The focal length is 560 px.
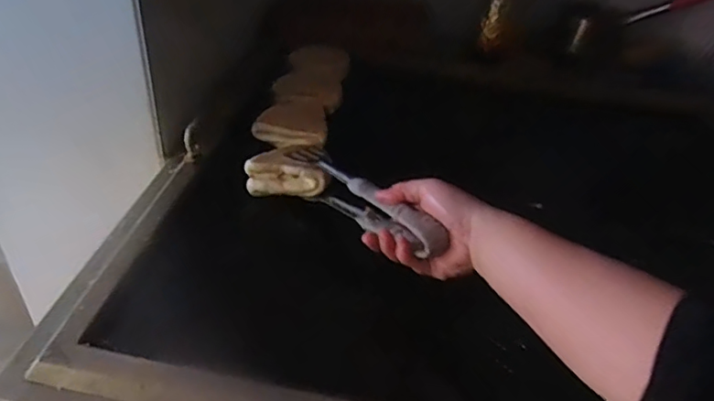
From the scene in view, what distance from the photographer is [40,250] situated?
0.90 m

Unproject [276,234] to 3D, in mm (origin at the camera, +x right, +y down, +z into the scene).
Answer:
(-97, 42, 680)

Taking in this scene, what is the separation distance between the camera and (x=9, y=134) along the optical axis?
0.78 m

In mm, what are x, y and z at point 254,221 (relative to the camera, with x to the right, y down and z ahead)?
(-125, 25, 679)

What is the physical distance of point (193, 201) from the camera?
672 millimetres

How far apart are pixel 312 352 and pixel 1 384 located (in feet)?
1.05

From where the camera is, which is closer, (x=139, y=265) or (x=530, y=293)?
(x=530, y=293)

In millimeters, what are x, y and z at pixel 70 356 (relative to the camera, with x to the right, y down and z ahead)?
(-233, 127, 455)

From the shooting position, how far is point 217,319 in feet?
2.20

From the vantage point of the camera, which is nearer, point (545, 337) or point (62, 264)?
point (545, 337)

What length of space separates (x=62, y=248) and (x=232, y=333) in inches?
16.19

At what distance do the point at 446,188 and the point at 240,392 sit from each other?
245 mm

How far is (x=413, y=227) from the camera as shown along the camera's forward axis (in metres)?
0.50

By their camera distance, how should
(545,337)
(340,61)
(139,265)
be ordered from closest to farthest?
(545,337)
(139,265)
(340,61)

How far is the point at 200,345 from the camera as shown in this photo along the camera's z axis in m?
0.66

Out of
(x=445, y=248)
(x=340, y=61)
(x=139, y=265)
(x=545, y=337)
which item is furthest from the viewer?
(x=340, y=61)

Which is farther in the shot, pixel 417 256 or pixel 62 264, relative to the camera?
pixel 62 264

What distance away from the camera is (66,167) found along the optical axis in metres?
0.83

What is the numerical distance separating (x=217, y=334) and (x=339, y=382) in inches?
6.14

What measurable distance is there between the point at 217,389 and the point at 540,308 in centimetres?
26.3

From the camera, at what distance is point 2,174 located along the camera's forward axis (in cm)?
81.4

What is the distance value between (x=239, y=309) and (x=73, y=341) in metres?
0.23

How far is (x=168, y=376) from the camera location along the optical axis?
0.45m
